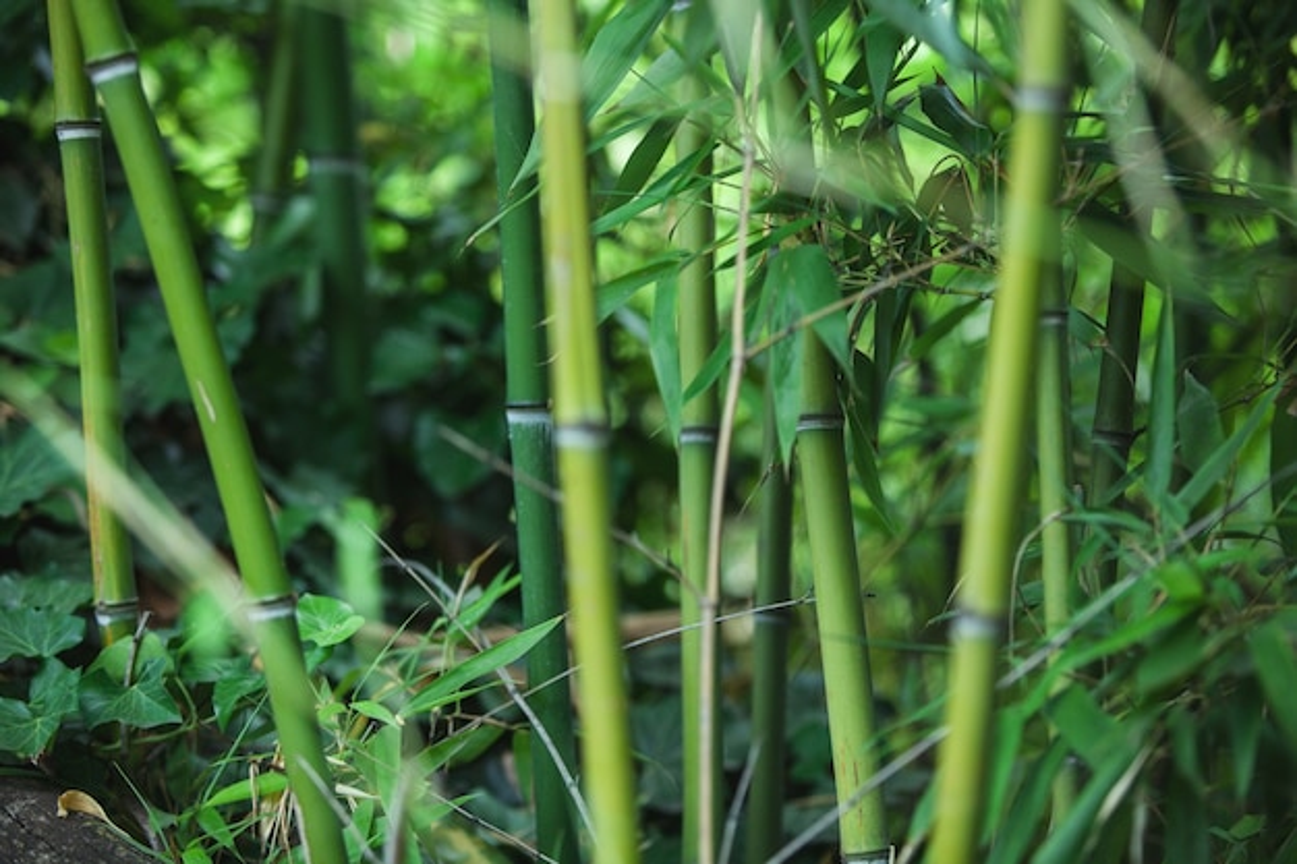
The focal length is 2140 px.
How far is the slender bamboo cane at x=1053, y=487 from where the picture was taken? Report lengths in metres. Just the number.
1.421

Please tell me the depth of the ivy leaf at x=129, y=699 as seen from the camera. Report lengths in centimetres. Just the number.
154.9

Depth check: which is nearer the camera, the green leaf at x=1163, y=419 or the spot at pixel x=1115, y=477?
green leaf at x=1163, y=419

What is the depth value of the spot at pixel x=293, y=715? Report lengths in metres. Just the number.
1.364

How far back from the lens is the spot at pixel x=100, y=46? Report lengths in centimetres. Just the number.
136.4

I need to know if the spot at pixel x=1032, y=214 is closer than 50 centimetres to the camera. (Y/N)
N

